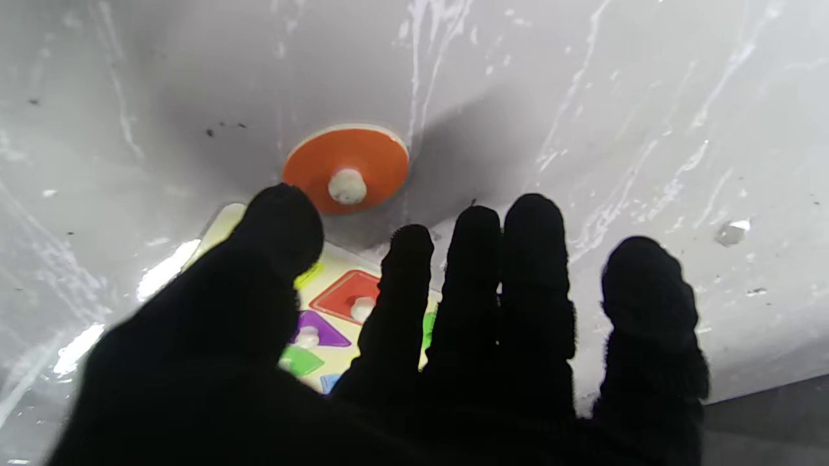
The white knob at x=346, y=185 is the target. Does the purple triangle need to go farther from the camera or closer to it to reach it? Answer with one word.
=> Closer
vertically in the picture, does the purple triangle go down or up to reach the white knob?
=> Up
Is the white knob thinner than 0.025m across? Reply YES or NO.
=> YES
